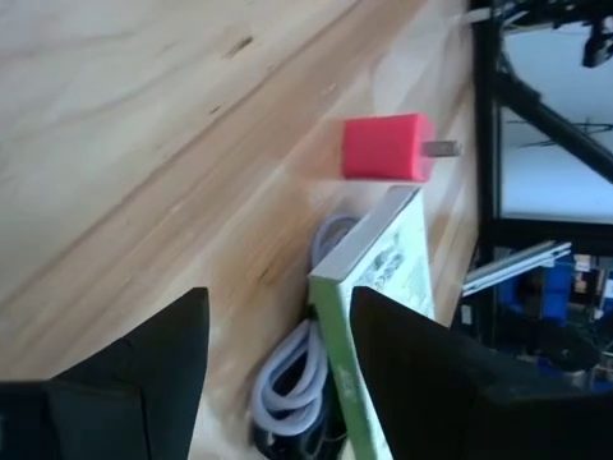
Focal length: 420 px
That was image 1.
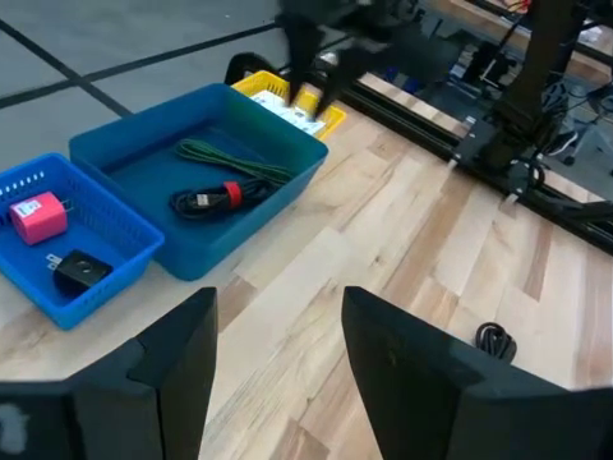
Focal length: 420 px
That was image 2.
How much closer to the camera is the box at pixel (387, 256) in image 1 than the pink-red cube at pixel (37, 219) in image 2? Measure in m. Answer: 0.192 meters
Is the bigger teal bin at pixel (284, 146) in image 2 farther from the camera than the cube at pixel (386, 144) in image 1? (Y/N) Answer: Y
